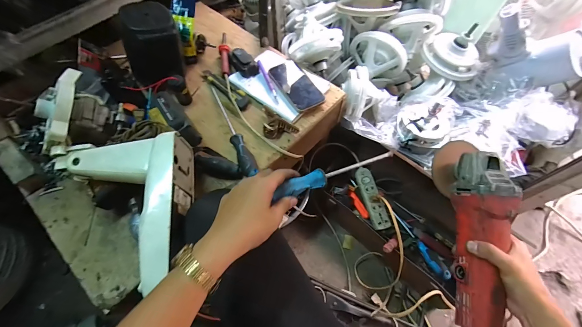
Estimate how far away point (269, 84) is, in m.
0.626
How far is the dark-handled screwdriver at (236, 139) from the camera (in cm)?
56.3
